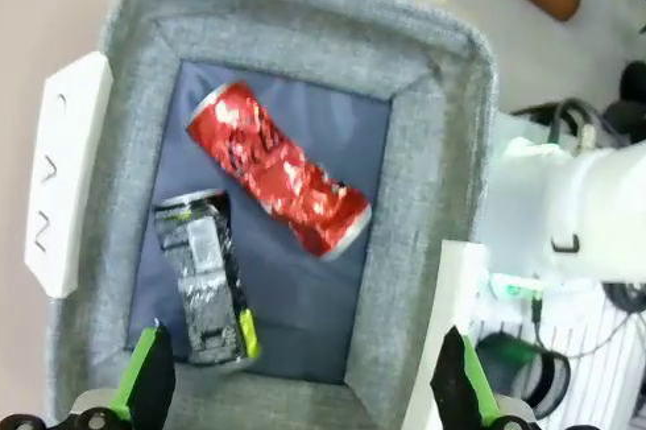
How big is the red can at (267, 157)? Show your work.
True size ≈ 12.6 cm
Edge pixels: (206, 98), (352, 240)
Size in the image = √((352 - 206)² + (240 - 98)²) = 204 px
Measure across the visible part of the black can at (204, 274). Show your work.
True size ≈ 10.8 cm
Edge pixels: (187, 194), (224, 368)
Size in the image = √((224 - 187)² + (368 - 194)²) = 178 px
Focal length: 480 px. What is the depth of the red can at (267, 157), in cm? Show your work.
Distance from the camera = focal length · true size / size in the image = 480 · 12.6 / 204 = 29.6 cm
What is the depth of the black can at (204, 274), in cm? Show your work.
Distance from the camera = focal length · true size / size in the image = 480 · 10.8 / 178 = 29.1 cm
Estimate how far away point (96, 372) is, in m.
0.296
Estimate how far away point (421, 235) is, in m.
0.313
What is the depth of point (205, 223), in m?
0.283
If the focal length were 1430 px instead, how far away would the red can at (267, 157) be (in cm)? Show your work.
Distance from the camera = focal length · true size / size in the image = 1430 · 12.6 / 204 = 88.3 cm
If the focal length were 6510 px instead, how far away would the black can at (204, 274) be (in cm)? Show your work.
Distance from the camera = focal length · true size / size in the image = 6510 · 10.8 / 178 = 395.0 cm
